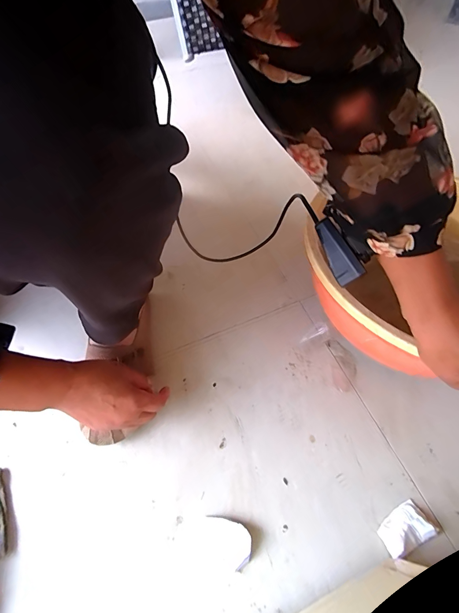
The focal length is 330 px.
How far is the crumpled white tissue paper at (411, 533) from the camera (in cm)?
40.7
